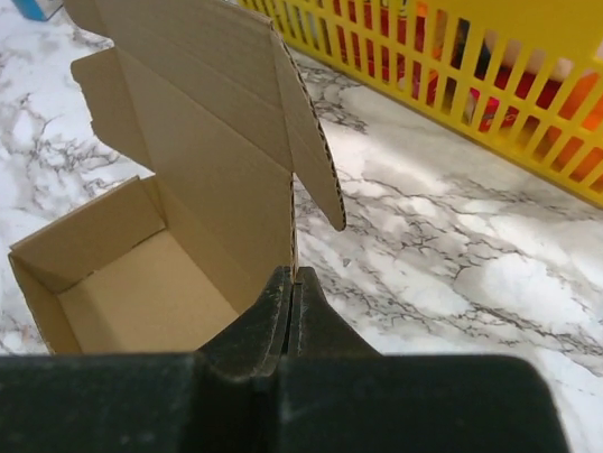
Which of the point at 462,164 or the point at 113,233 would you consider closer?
the point at 113,233

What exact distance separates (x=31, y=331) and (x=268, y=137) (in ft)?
0.88

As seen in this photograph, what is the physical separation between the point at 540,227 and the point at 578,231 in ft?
0.08

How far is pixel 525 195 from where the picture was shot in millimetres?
318

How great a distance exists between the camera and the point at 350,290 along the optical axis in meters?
0.30

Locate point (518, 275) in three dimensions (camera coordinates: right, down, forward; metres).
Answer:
(0.145, 0.032, 0.289)

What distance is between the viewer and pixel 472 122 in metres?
0.32

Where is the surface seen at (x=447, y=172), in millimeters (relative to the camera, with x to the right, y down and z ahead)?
(113, -42, 336)

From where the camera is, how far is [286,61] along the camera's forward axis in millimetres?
111

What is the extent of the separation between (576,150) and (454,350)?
0.490ft

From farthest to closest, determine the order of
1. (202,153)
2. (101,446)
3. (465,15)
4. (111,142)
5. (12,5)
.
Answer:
(12,5)
(111,142)
(465,15)
(202,153)
(101,446)

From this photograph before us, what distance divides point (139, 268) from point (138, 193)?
54 millimetres

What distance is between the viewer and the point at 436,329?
0.914ft

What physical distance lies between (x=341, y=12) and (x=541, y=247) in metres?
0.22

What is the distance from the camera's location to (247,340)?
8.7 centimetres

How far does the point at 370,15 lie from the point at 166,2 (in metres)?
0.20

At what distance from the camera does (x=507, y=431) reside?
3.0 cm

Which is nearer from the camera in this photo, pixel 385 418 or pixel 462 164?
pixel 385 418

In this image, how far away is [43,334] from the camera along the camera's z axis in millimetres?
240

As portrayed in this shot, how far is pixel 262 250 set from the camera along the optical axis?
0.20m

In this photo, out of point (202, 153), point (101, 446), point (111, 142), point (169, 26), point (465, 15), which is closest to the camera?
point (101, 446)

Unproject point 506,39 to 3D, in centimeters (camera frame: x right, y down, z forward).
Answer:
(11.8, -10.8, 24.7)

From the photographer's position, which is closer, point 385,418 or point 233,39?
point 385,418
